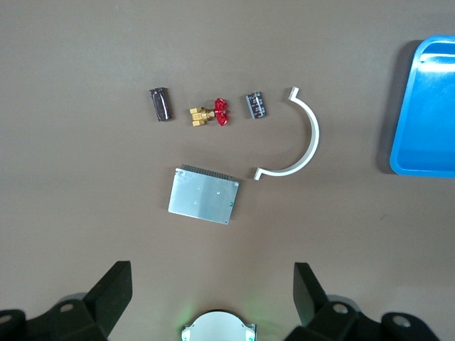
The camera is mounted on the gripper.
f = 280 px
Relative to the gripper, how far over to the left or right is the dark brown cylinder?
0.121 m left
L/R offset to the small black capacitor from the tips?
0.062 m right
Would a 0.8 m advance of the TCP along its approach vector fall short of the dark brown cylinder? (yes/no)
No
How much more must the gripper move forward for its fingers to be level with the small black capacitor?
About 0.379 m
